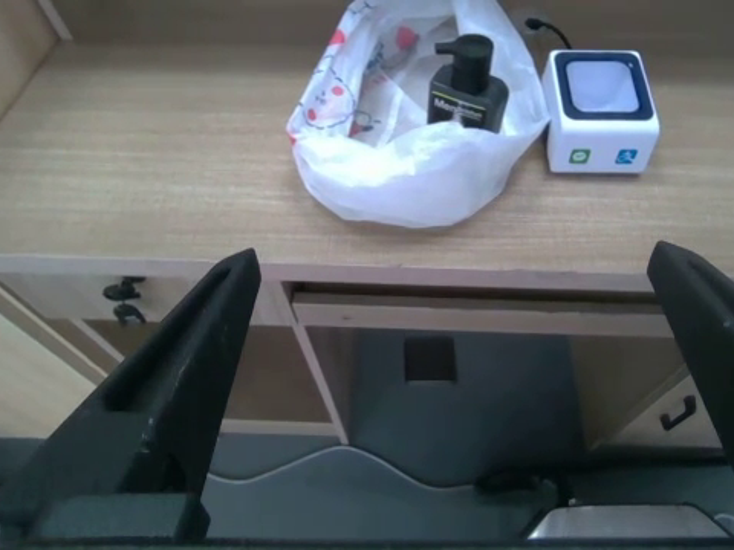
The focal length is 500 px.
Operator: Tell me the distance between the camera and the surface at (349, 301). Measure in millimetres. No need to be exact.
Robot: approx. 541 mm
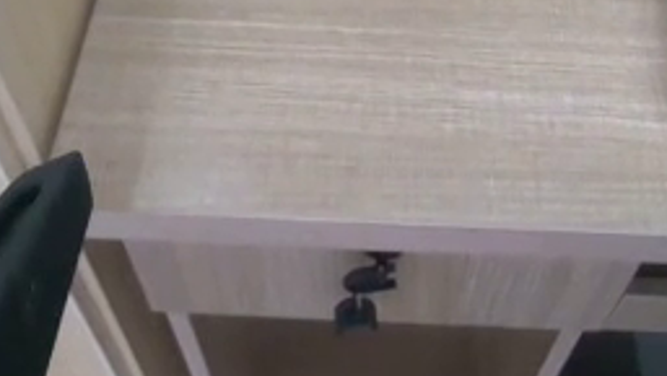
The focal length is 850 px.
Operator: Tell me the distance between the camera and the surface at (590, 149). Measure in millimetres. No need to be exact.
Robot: approx. 455 mm
